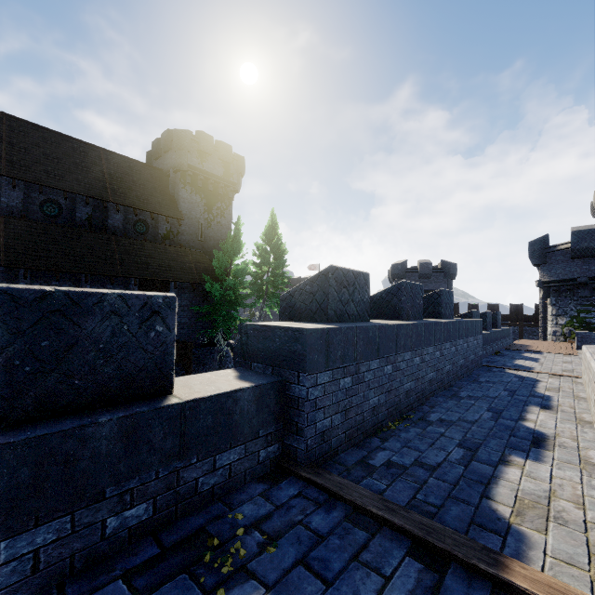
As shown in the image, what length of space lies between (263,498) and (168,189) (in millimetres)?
31121

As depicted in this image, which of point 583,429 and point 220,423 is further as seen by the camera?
point 583,429

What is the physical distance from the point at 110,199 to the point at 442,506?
27697mm

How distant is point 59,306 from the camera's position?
2.27m

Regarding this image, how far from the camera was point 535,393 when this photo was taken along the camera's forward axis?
23.8ft

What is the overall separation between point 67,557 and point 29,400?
1.13 meters

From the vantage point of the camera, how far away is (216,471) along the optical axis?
297cm

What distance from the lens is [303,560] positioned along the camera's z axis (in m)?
2.29

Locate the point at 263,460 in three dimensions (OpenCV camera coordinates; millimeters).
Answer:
(-392, 1883, 3434)

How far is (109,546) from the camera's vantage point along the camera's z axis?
227 centimetres

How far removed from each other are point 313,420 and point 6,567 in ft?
8.78

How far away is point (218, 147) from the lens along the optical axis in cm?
3036

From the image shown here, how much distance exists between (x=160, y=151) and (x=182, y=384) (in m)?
33.5

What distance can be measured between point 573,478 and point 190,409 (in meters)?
4.45

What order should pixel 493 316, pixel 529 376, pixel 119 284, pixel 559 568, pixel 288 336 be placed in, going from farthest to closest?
pixel 119 284 > pixel 493 316 > pixel 529 376 > pixel 288 336 > pixel 559 568

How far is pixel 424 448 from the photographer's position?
4.18 metres

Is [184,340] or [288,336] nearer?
[288,336]

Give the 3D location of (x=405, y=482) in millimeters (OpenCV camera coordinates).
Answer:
(1215, 2081, 3338)

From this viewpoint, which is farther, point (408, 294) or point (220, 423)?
point (408, 294)

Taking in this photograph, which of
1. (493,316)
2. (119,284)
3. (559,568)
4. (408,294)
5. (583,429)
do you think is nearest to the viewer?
(559,568)

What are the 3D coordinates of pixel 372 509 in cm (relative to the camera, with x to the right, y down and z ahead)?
(69, 196, 275)

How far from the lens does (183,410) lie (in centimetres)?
271

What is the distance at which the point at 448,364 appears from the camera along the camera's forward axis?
25.4ft
